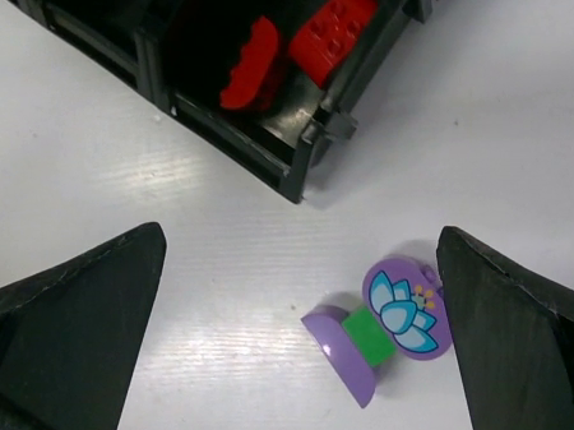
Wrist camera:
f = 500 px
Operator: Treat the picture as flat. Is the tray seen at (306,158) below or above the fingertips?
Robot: Above.
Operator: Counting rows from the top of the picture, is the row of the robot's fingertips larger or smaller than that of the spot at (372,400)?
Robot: Smaller.
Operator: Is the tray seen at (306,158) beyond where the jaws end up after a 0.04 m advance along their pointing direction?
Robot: Yes.
